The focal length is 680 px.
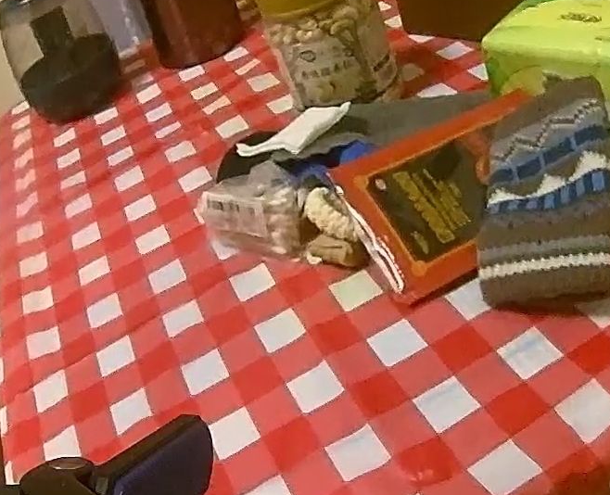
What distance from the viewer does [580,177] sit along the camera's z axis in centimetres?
36.9

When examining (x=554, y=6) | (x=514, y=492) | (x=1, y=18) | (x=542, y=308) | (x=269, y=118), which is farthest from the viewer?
(x=1, y=18)

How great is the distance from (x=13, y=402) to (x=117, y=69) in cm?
45.6

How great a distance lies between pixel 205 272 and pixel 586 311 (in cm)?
26.7

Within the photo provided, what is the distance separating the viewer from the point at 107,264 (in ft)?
1.799

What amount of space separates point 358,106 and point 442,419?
0.282 meters

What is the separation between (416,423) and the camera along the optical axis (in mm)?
352

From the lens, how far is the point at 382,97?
0.577 meters

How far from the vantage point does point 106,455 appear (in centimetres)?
40.0

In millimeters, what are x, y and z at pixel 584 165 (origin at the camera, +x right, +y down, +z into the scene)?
(156, -47, 367)

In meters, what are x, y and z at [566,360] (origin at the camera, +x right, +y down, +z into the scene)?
(0.139, 0.061, 0.350)

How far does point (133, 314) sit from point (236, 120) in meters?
0.244

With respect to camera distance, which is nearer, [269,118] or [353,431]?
[353,431]

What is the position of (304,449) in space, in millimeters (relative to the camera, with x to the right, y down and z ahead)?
(-2, 107, 362)

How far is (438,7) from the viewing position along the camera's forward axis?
636 mm

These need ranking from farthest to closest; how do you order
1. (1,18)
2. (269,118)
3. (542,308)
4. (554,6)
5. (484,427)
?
(1,18) > (269,118) > (554,6) > (542,308) > (484,427)

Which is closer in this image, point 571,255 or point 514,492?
point 514,492

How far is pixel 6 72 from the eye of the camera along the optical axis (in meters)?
1.267

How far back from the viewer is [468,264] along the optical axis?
415 millimetres

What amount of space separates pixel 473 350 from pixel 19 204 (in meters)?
0.498

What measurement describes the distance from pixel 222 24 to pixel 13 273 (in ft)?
1.247

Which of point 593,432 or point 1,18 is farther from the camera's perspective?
point 1,18

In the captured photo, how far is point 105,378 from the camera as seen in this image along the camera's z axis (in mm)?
450
